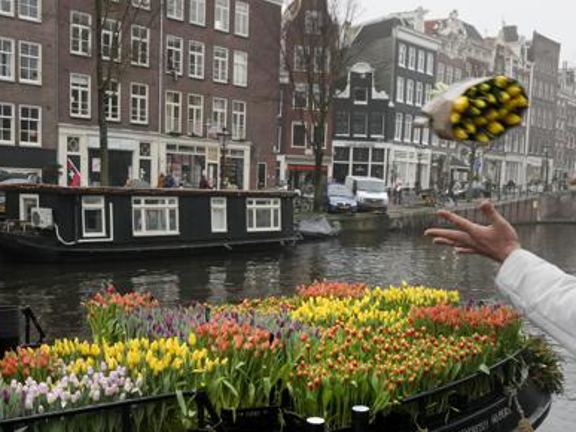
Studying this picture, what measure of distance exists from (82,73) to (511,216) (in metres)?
24.0

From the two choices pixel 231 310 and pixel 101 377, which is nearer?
pixel 101 377

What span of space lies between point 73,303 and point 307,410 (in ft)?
43.7

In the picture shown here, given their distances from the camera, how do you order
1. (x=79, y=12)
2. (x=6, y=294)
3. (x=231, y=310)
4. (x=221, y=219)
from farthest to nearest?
(x=79, y=12), (x=221, y=219), (x=6, y=294), (x=231, y=310)

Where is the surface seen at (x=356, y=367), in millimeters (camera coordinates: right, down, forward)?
(448, 986, 5544)

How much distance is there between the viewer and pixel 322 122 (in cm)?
4140

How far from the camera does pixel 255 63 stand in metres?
48.4

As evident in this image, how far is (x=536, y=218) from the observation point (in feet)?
174

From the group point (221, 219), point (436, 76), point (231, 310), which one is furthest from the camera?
point (436, 76)

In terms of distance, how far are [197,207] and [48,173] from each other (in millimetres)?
12206

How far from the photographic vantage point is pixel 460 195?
160 feet

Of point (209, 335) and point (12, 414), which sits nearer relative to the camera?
point (12, 414)

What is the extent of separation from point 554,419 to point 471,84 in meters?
8.37

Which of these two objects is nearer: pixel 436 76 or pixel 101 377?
pixel 101 377

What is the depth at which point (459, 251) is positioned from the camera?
90.9 inches

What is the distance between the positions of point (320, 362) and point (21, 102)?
110 ft

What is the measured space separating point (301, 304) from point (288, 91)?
44241 mm

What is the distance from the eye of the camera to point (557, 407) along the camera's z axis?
1102 centimetres

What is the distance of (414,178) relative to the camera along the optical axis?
59.3 meters

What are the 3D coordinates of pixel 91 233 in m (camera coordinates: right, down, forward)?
(-5.05, 0.48, 22.57)

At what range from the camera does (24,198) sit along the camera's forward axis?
73.2 feet

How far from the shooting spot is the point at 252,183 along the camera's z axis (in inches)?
1922

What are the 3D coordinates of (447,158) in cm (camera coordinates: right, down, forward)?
(1117, -393, 6063)
